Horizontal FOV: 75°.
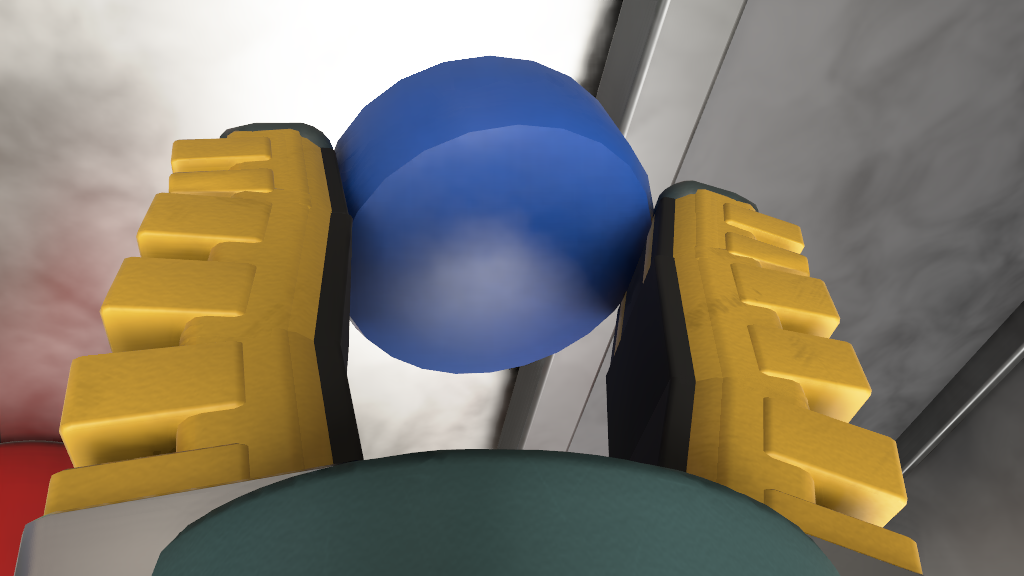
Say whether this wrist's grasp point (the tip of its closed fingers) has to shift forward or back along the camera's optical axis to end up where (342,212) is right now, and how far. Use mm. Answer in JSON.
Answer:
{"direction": "back", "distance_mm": 21}

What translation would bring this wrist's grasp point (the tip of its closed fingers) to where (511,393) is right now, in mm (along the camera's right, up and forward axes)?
(3, -82, 373)

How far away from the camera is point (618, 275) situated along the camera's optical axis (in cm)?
12.4

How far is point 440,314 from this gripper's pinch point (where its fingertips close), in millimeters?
13

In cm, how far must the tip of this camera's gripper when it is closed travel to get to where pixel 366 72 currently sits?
21.9

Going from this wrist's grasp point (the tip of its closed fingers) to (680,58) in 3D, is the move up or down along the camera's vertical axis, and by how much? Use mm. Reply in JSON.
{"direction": "up", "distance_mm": 94}

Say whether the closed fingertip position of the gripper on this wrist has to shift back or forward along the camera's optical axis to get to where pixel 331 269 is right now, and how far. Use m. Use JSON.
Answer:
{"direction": "back", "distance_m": 0.031}

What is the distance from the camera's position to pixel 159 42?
0.911ft

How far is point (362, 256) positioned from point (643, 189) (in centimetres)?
4.8

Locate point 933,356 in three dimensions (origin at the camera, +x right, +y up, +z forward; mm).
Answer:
(348, -57, 551)

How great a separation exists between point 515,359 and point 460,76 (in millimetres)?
56

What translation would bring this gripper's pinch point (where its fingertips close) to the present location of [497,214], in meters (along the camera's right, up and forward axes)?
(0.001, 0.007, -0.012)

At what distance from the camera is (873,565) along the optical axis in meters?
0.063

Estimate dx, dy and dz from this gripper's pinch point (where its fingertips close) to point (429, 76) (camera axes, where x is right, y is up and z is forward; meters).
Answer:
(-0.010, 0.030, -0.009)

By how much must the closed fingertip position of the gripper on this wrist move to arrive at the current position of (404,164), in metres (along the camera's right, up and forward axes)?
(-0.012, 0.014, -0.019)

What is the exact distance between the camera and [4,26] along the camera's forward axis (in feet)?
0.857

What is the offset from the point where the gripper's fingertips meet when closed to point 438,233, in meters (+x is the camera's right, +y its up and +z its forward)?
(-0.008, 0.004, -0.013)

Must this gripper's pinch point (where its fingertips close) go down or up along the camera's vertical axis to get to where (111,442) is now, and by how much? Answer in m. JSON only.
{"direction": "down", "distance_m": 0.019}

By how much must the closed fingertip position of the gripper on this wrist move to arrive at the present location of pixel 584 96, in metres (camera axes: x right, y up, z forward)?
(0.016, 0.028, -0.005)

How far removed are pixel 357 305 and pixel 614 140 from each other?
51 mm
